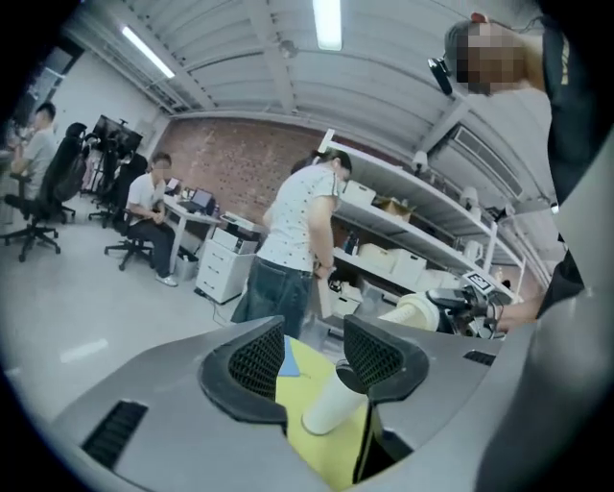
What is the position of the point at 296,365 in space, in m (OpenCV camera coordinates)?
(-0.042, 0.358, 0.354)

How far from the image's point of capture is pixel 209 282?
133.7 centimetres

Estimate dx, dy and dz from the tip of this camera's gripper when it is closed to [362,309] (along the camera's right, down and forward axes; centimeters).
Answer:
(38.5, 45.2, 92.1)

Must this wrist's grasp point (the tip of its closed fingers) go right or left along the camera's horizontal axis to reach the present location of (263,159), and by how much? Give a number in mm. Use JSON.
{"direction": "left", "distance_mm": 711}

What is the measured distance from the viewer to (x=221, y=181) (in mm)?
1954

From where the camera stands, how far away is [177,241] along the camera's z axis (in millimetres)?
1306

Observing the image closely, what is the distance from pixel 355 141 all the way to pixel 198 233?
2.793m

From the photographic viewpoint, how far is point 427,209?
1.364 metres

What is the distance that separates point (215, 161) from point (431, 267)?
3649 mm

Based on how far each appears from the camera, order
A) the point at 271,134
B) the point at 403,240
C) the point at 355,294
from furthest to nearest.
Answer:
the point at 271,134
the point at 403,240
the point at 355,294

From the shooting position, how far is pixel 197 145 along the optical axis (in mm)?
2044

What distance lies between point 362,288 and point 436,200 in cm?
109.5

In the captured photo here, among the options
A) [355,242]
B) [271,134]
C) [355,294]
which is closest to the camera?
[355,294]

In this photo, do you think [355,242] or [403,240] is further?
[403,240]

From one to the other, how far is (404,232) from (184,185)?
3384mm

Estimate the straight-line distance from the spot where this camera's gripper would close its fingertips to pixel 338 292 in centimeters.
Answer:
97.7

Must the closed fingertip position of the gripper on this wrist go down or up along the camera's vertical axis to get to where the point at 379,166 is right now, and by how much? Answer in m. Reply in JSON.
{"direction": "up", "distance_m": 0.742}

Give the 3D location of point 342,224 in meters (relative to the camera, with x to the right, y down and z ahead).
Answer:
(0.390, -0.248, 1.749)

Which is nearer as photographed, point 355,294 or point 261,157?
point 355,294

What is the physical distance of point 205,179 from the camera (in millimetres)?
1988

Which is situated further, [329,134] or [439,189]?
[439,189]

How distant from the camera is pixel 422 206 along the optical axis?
1350mm

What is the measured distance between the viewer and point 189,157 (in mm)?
2051

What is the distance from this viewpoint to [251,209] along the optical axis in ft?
6.209

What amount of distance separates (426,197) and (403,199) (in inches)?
12.65

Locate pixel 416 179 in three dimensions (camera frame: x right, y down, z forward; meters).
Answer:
(0.927, -0.574, 1.046)

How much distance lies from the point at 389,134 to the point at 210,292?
123.34 inches
